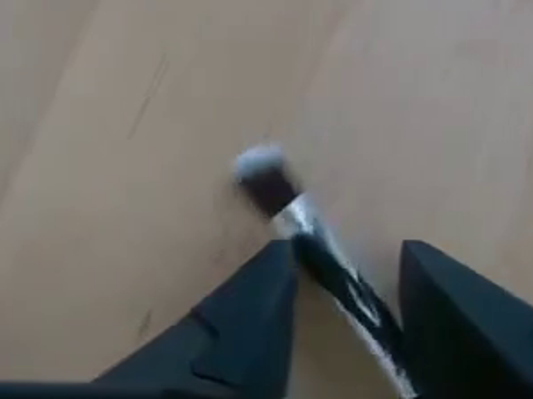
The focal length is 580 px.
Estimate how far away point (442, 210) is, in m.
0.11
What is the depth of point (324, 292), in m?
0.10
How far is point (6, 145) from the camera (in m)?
0.10
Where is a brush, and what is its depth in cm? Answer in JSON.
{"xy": [272, 188], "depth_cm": 10.2}
